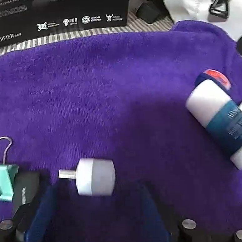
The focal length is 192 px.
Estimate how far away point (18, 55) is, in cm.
16.4
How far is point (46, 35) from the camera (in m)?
0.244
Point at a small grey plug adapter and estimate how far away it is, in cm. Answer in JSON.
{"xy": [96, 177], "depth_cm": 11.2}
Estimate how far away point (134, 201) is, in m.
0.124
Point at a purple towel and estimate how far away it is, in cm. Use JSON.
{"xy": [100, 96], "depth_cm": 17.3}
